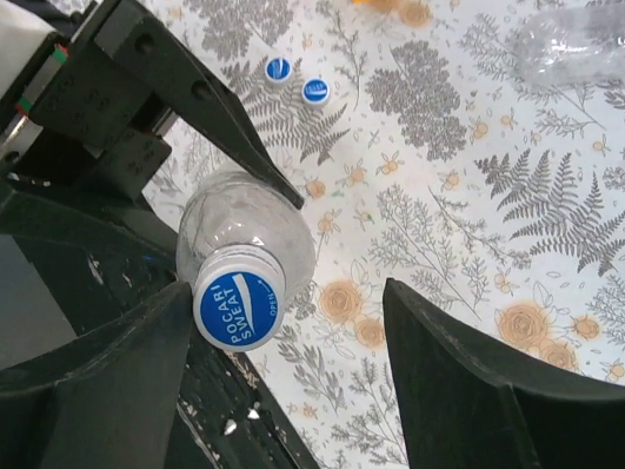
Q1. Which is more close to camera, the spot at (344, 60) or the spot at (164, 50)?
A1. spot at (164, 50)

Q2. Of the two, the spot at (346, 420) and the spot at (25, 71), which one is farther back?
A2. spot at (346, 420)

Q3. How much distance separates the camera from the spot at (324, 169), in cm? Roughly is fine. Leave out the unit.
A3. 48

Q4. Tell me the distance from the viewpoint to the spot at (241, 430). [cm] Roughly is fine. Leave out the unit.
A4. 46

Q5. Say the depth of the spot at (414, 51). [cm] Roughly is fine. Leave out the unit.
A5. 48

